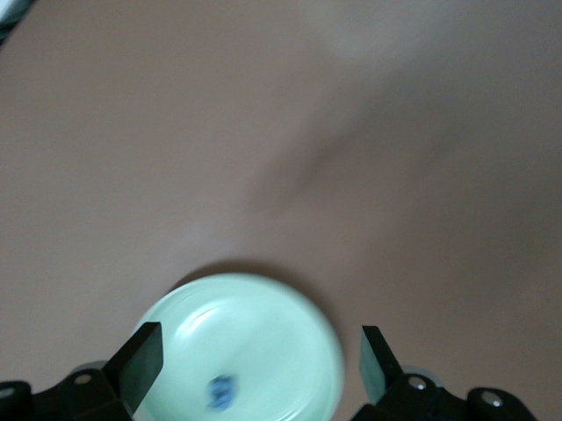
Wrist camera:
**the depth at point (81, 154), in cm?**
The camera is 31.5 centimeters from point (81, 154).

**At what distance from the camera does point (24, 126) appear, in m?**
About 0.313 meters.

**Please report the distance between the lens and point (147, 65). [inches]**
Approximately 11.9 inches.

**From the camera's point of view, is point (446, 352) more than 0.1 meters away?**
Yes.

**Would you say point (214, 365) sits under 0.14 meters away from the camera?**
No.

